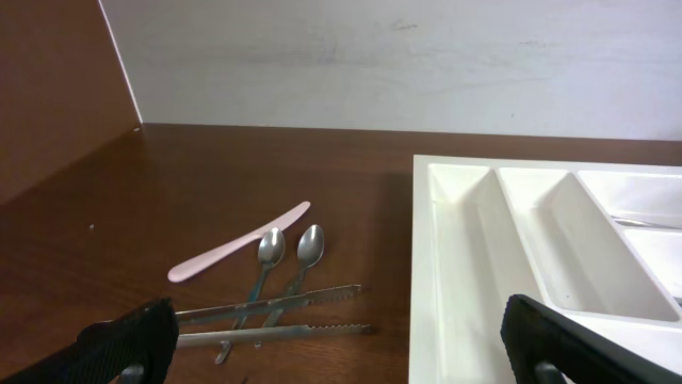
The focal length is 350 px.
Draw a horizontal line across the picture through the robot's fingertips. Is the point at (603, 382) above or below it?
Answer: below
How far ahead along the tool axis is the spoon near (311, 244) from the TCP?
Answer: around 22 cm
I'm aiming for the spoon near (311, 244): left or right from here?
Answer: left
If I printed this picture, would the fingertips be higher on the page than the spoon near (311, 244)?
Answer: no
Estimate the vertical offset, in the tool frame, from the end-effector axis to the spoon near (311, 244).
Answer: down by 13 cm
